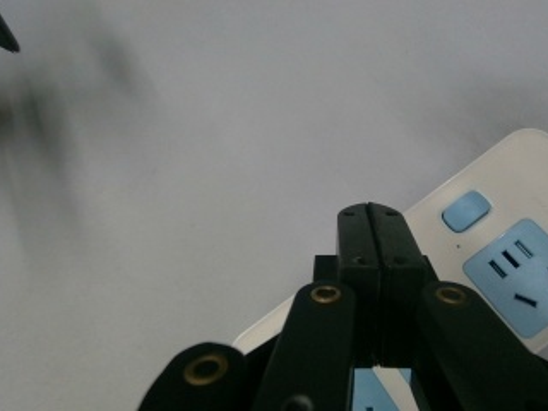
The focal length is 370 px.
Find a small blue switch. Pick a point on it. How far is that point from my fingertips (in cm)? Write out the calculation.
Where the fingertips would meet: pixel (357, 227), depth ~ 11.2 cm
Small blue switch: pixel (468, 209), depth ~ 15.2 cm
Forward = object depth - fingertip depth = 15.2 - 11.2 = 4.0 cm
Right of the fingertips ~ 4.8 cm
Down from the fingertips ~ -0.5 cm
Distance = sqrt(forward**2 + right**2 + down**2) = sqrt(4.0**2 + 4.8**2 + (-0.5)**2) = 6.3 cm
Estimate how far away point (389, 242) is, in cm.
8.3
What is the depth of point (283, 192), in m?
0.210
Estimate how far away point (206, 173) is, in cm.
22.7
